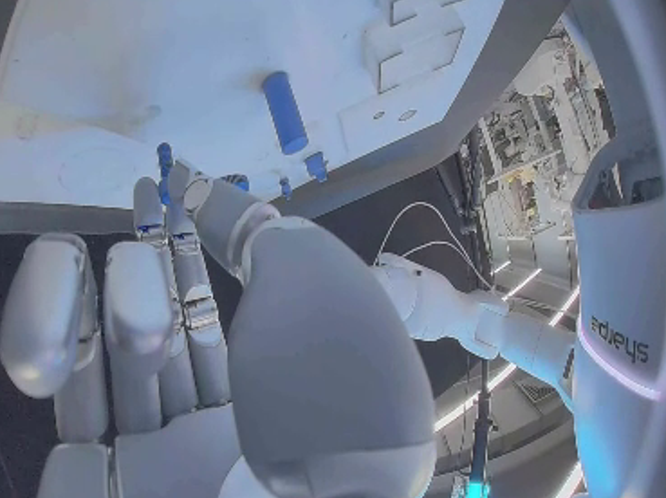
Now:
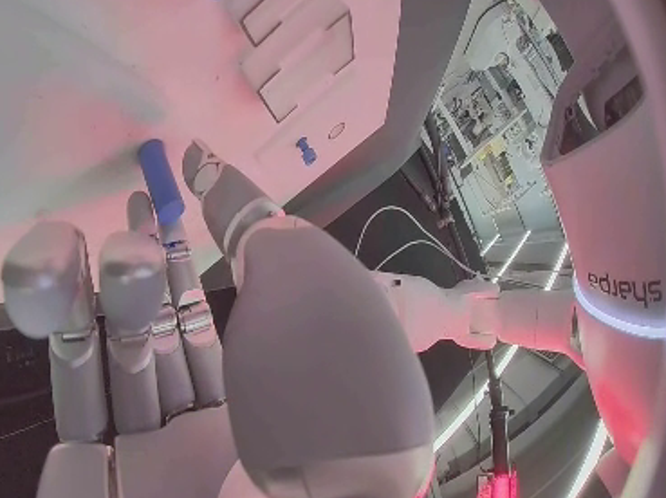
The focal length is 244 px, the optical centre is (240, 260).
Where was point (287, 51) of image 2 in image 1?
[411, 40]
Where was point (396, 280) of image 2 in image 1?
[417, 270]
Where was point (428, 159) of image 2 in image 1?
[463, 167]
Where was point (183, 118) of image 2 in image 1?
[305, 60]
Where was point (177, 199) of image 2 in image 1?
[301, 137]
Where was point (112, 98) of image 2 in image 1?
[261, 17]
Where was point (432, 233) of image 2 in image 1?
[457, 237]
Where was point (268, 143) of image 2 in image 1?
[353, 107]
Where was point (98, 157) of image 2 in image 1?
[220, 69]
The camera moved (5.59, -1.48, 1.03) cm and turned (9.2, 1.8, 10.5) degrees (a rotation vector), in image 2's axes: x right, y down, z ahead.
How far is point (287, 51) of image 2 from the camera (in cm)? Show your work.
In image 1: (411, 40)
Lens distortion: too large to triangulate
Depth by eye ≈ 11.5 cm
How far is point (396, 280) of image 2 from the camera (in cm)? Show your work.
In image 1: (417, 270)
Lens distortion: too large to triangulate
Depth by eye ≈ 35.9 cm
